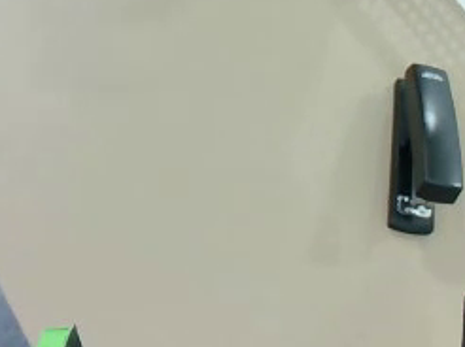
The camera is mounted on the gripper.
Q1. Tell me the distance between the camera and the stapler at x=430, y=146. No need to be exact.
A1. ~0.43 m.

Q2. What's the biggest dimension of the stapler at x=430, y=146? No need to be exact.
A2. ~0.12 m.

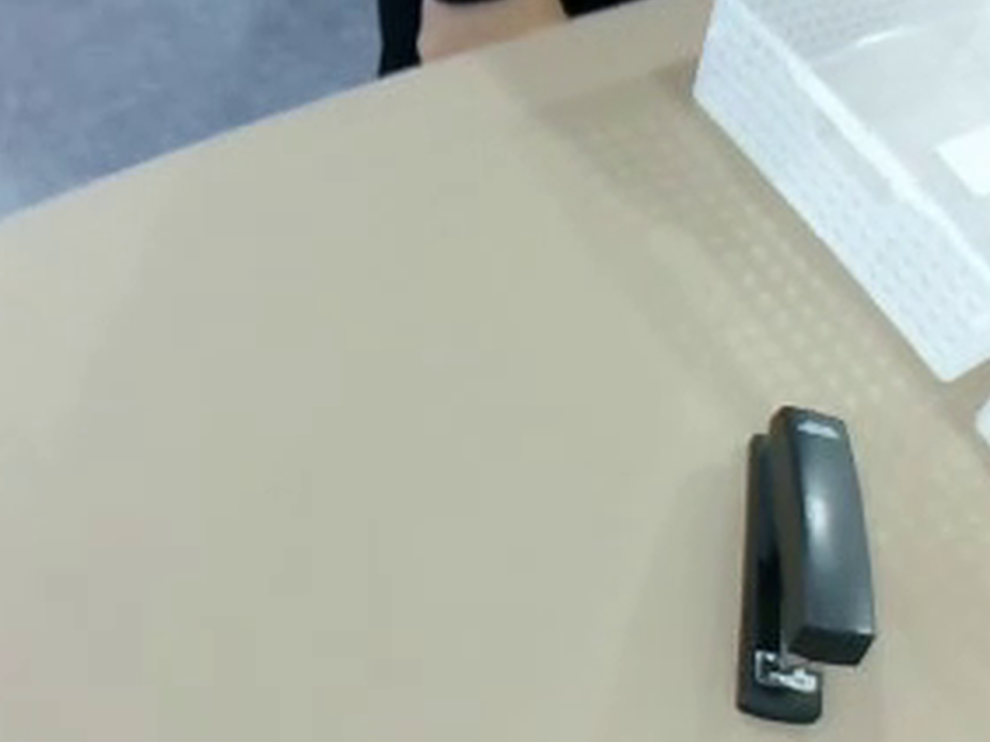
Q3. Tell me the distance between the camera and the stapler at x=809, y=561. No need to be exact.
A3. ~0.43 m.

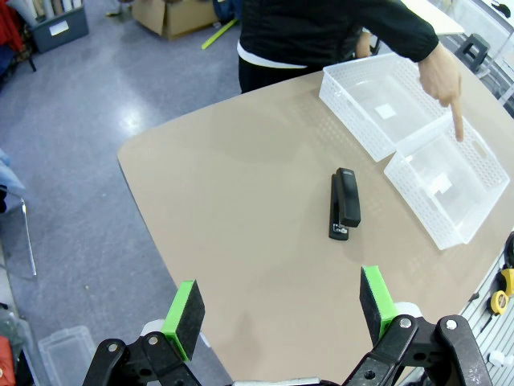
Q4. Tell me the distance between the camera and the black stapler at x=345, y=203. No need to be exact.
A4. ~0.43 m.

